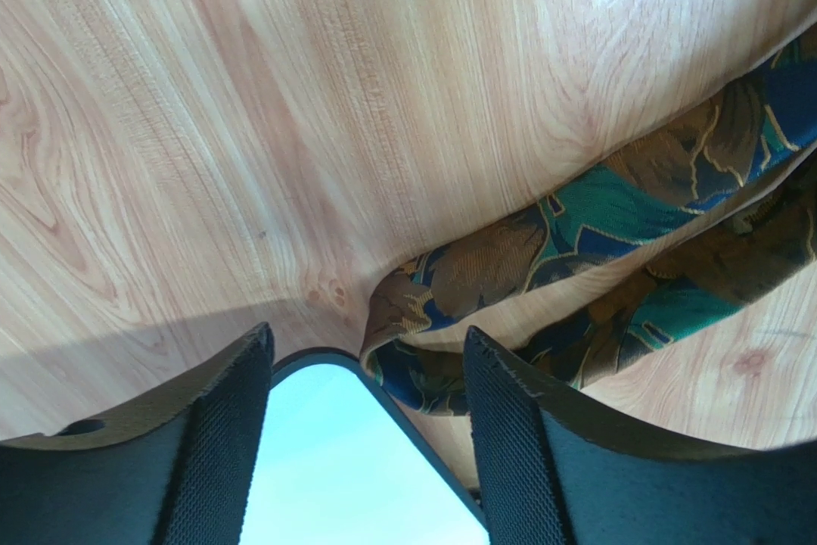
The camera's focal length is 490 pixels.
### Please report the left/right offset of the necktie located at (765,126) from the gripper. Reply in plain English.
Maybe 103 mm right.

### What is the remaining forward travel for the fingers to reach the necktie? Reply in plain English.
31 mm in the pointing direction.

